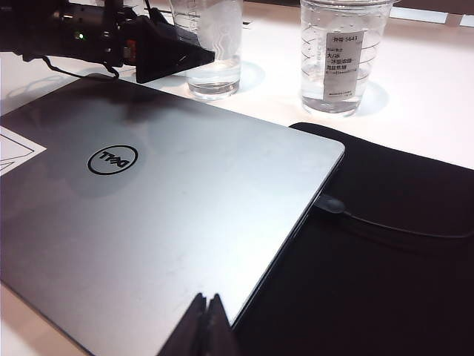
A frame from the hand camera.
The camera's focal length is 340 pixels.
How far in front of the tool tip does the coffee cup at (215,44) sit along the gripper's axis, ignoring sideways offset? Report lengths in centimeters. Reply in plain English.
Projected onto the approach axis, the distance from the fingertips to the coffee cup at (215,44) comes to 32 cm.
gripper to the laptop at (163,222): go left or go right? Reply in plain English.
In this image, the laptop at (163,222) sits on the gripper's left.
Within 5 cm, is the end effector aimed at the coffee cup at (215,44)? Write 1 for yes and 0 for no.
1
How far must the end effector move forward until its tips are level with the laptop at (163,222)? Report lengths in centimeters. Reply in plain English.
The laptop at (163,222) lies ahead of the gripper tips, along the gripper axis, by 12 cm.
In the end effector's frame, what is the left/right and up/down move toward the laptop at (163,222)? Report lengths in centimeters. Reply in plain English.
The alignment correction needed for the laptop at (163,222) in the gripper's frame is 5 cm to the left and 6 cm down.
